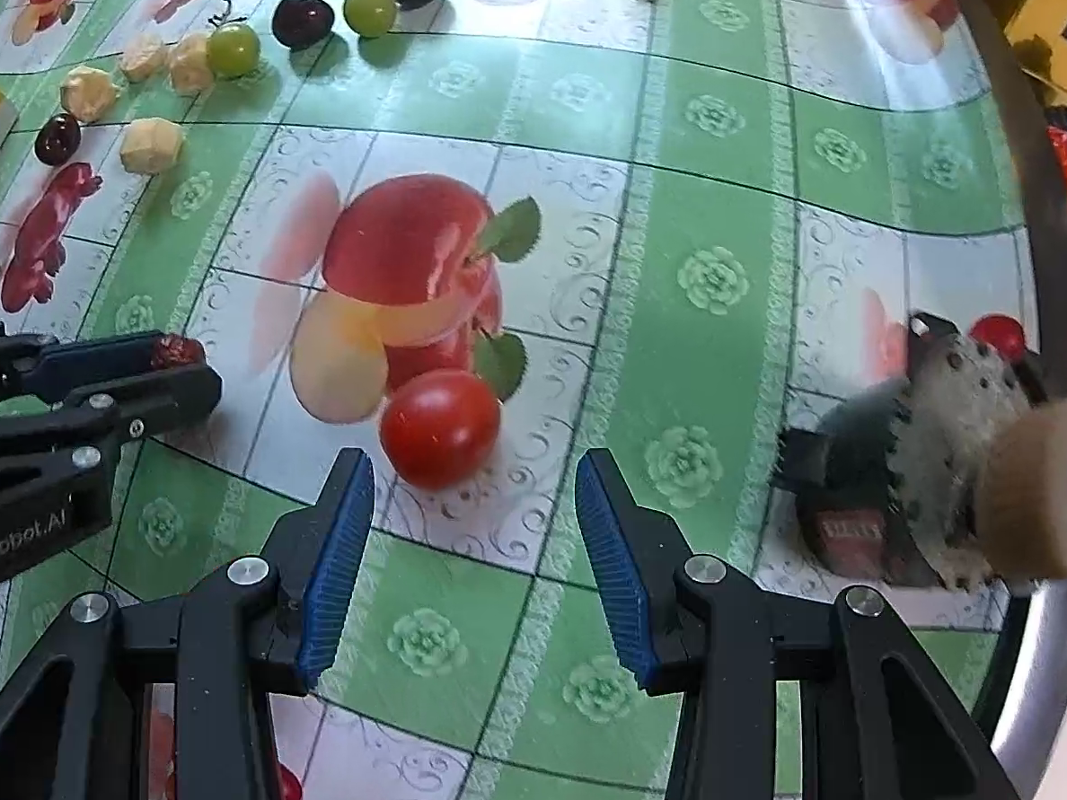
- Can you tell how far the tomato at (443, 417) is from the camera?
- Around 136 mm.
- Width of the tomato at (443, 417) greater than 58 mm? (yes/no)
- No.
